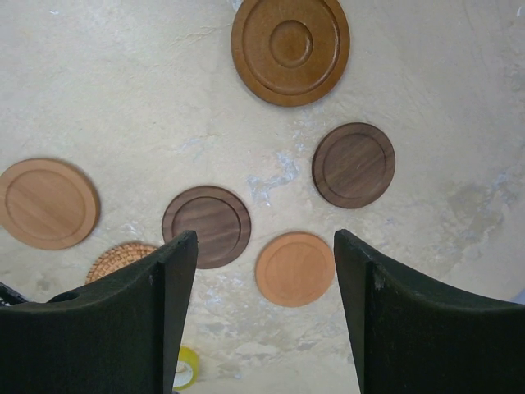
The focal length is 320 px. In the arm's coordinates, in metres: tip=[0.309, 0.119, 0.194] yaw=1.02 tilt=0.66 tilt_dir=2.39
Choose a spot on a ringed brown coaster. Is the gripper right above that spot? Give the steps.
Ringed brown coaster: pixel (290, 44)
Where the gripper would land: (239, 172)
Error right in the image ≈ 0.049 m
Error up in the image ≈ 0.119 m
Image right, in the arm's axes = (cos(yaw), sin(yaw)) = (cos(1.02), sin(1.02)) = (0.523, 0.852)
Image up, in the arm's axes = (-sin(yaw), cos(yaw)) = (-0.852, 0.523)
Move = error right × image right + error up × image up = 0.049 × (0.523, 0.852) + 0.119 × (-0.852, 0.523) = (-0.076, 0.104) m
Target = tip + move = (0.309, 0.119) + (-0.076, 0.104) = (0.233, 0.223) m
Distance to move = √((-0.076)² + 0.104²) = 0.129 m
Lined up (within 0.02 m)? 0.129 ≥ 0.02, so no
